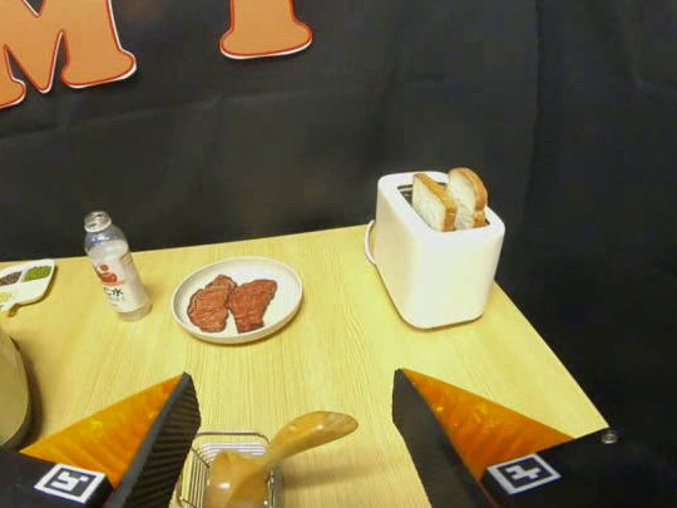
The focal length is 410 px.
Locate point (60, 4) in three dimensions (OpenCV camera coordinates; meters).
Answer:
(-0.483, -0.490, 0.447)

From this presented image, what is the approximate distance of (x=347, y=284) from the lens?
63.0 centimetres

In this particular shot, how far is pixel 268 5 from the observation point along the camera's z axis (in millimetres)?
563

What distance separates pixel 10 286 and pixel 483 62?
1.09 meters

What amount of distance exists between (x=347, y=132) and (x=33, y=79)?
63.3cm

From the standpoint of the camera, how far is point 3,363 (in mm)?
332

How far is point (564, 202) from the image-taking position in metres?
0.76

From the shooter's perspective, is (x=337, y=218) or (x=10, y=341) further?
(x=337, y=218)

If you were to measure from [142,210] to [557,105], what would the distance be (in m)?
0.90

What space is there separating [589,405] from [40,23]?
1058 mm

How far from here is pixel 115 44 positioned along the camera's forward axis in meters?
0.53

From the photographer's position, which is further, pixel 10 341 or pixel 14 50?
pixel 14 50

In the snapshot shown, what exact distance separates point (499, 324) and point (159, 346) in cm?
46.5

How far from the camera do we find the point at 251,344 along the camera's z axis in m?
0.52

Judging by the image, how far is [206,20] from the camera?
1.824ft

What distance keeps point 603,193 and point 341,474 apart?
0.70 meters

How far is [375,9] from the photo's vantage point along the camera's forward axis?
23.59 inches

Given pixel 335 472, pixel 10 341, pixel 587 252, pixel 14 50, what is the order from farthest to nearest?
pixel 587 252, pixel 14 50, pixel 10 341, pixel 335 472

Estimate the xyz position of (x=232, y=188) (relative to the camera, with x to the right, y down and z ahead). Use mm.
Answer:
(-208, -144, 762)

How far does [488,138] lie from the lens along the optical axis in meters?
0.80

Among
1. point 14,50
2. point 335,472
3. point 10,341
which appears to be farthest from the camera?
point 14,50

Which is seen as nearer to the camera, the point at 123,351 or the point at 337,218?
the point at 123,351

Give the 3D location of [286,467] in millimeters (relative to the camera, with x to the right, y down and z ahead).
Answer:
(-42, 244, 347)
